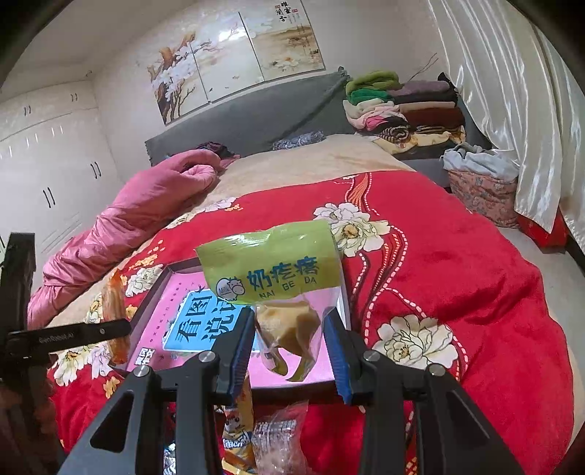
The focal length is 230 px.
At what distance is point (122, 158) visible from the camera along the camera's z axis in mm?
2075

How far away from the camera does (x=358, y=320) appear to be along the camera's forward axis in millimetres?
209

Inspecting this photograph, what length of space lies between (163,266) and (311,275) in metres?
0.423

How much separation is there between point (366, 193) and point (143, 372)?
51.5cm

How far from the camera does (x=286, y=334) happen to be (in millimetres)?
101

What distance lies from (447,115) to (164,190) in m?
1.805

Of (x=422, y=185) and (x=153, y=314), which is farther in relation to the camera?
(x=422, y=185)

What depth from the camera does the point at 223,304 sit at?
11.46 inches

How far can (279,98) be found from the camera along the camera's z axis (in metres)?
1.660

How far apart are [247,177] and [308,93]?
1.274 m

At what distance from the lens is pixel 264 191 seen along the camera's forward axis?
2.177 feet

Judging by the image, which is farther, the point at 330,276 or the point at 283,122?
the point at 283,122

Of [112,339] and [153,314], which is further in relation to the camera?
[153,314]

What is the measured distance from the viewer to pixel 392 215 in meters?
0.353

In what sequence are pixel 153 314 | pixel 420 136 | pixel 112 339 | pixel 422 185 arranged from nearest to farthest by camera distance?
pixel 112 339 < pixel 153 314 < pixel 422 185 < pixel 420 136

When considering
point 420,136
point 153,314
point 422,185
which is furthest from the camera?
point 420,136

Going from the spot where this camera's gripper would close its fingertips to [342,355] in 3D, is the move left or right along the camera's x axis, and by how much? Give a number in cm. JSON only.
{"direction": "right", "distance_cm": 1.9}

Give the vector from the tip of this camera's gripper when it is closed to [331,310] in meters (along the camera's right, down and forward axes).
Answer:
(0.019, -0.010, -0.022)

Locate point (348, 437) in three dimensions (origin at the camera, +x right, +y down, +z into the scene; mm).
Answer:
(42, 132, 119)

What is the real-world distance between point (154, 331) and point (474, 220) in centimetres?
51.0

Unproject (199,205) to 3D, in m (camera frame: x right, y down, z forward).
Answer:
(-0.371, -0.205, 0.854)

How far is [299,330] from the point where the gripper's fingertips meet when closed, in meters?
0.028

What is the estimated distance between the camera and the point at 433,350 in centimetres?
15.8

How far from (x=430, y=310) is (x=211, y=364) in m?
0.206

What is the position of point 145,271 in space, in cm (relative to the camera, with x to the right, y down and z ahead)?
(-31.2, 3.4, 41.1)

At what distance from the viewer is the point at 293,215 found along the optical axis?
0.467m

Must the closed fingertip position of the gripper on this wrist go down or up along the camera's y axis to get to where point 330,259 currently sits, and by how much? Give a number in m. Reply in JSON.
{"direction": "up", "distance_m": 0.035}
